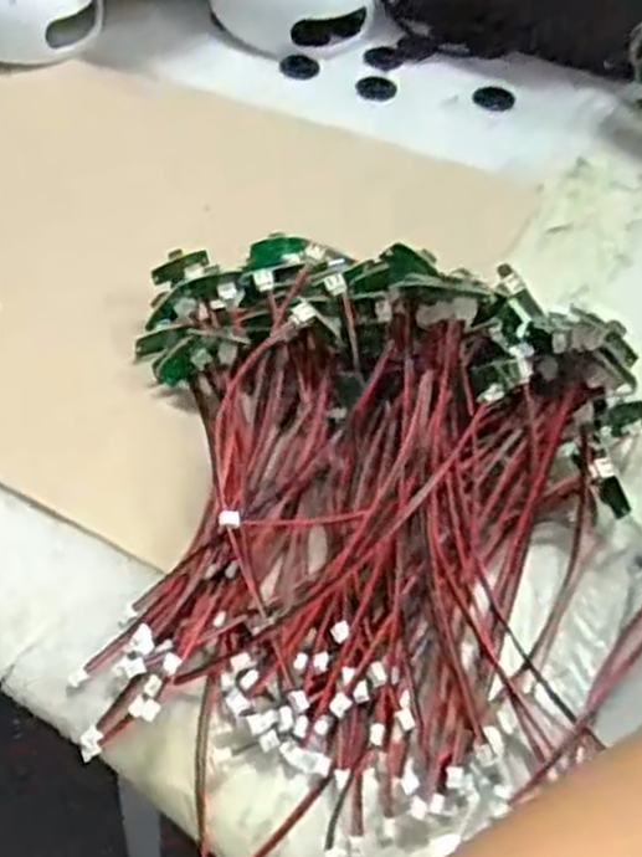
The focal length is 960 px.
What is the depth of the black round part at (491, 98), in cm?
62.8
